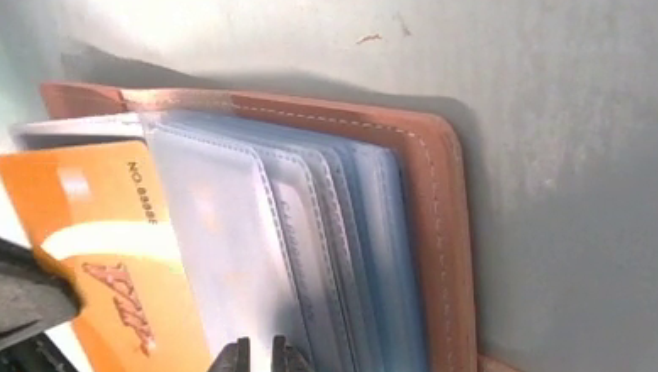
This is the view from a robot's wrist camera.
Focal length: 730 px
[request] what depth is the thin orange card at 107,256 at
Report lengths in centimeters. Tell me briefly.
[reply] 19.4 cm.
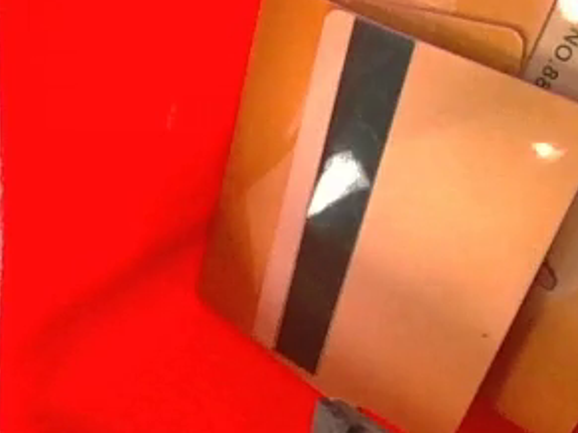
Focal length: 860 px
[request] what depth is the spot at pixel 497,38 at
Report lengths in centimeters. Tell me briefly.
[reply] 16.0 cm.
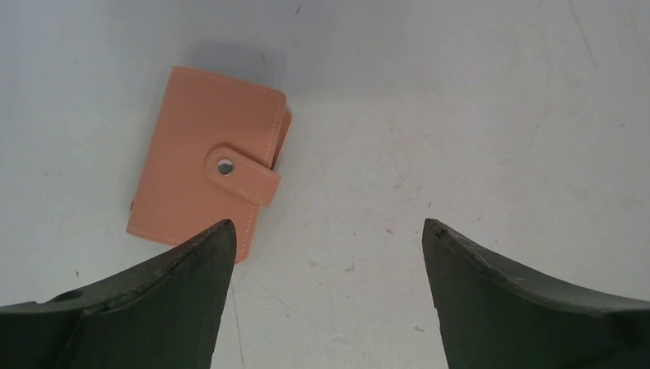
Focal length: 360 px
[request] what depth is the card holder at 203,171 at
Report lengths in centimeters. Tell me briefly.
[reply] 20.6 cm.
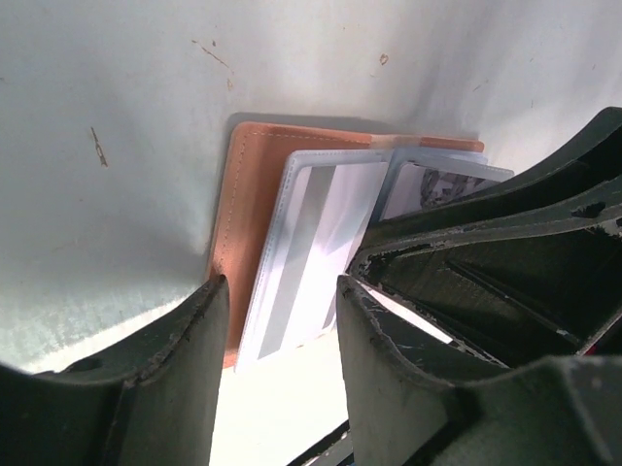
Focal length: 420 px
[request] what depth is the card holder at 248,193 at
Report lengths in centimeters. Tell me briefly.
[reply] 14.1 cm.
